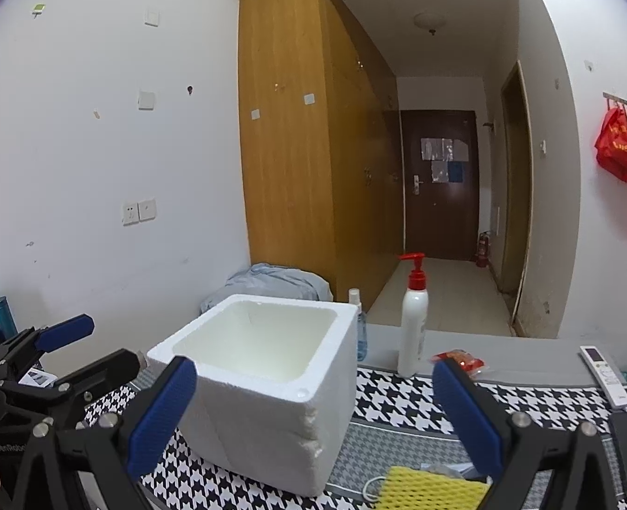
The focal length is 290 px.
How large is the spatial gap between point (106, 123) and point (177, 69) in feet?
1.666

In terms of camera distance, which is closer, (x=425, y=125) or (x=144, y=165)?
(x=144, y=165)

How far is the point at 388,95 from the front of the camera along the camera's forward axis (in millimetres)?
2804

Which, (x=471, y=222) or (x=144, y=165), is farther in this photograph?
(x=471, y=222)

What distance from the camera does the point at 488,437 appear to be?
0.192 feet

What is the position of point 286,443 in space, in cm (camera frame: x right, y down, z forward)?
(-2.3, 15.6, 19.9)

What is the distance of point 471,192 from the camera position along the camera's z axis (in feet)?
10.706

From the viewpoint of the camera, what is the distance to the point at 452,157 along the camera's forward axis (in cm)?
326.2

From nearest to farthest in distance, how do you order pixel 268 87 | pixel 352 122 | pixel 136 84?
pixel 136 84 < pixel 268 87 < pixel 352 122

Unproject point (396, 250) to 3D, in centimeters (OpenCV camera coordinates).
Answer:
(100.0, -6.1, 333.8)

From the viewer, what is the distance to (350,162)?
1.719 meters

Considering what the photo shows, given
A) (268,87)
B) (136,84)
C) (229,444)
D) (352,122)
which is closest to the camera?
(229,444)

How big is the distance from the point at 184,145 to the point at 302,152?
2.073ft

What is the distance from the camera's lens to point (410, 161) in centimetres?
352.7

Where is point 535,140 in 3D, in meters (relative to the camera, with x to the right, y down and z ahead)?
(1.463, -0.799, 1.343)

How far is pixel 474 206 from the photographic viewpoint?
10.773 feet

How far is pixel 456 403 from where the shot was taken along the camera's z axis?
0.080 metres

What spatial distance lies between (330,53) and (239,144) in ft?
2.600

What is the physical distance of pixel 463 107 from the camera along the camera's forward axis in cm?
300.9

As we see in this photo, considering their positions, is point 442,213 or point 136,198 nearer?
point 136,198

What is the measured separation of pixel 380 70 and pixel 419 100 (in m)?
1.086

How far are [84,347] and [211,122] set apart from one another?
1293 millimetres

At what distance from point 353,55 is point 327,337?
7.053 feet
